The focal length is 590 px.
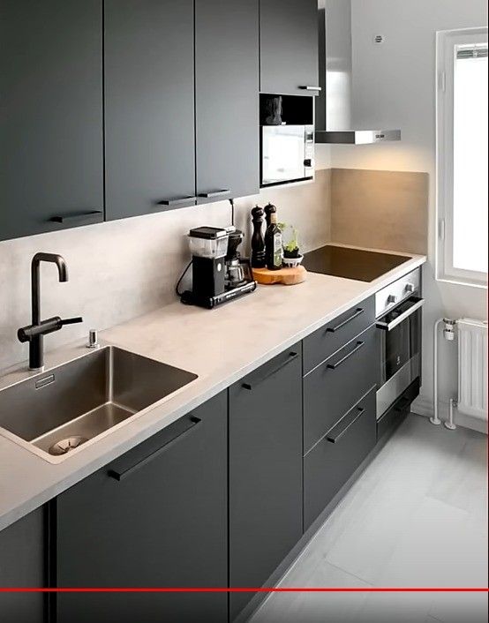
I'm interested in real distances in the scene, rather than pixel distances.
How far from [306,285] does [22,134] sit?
1.36m

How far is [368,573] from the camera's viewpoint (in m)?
0.68

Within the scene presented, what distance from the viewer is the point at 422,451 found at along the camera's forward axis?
2258 millimetres

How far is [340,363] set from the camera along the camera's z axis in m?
2.12

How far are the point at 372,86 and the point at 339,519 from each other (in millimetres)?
1855

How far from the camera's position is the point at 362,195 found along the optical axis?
2.95 meters

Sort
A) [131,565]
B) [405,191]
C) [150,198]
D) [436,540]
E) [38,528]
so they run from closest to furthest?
1. [436,540]
2. [38,528]
3. [131,565]
4. [150,198]
5. [405,191]

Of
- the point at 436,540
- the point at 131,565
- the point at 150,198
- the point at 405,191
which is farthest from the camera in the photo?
the point at 405,191

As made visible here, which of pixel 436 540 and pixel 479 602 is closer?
pixel 479 602

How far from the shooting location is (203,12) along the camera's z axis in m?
1.68

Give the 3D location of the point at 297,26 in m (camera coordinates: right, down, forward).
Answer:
(0.20, -1.06, 2.17)

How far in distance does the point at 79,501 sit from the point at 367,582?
73 centimetres

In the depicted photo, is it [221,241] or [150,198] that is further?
[221,241]

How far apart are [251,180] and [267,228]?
0.46m

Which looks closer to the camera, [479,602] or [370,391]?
[479,602]

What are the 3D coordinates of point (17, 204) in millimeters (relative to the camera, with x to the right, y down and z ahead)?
(-480, -226, 1238)

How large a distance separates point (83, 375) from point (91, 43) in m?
0.86

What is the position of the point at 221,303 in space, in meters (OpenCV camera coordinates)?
(-0.08, -0.03, 2.09)

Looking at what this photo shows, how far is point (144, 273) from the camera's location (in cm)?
201

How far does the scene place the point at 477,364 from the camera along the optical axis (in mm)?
614

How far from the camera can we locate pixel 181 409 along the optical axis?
136cm

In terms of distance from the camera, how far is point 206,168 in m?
1.78

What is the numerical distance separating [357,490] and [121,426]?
140cm
